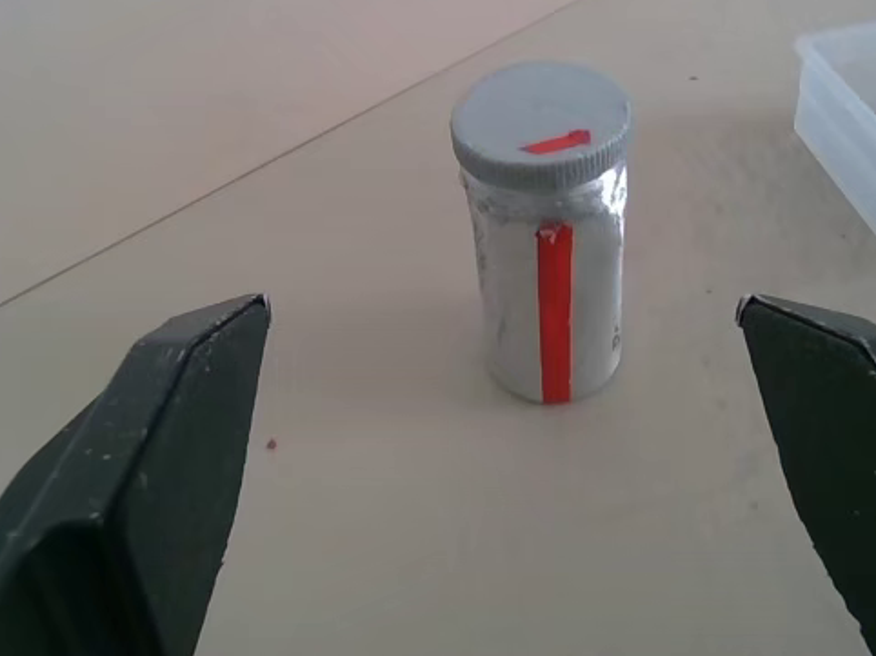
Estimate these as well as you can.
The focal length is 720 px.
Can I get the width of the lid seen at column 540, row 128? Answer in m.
~0.045 metres
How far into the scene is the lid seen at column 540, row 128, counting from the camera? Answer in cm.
~18.1 centimetres
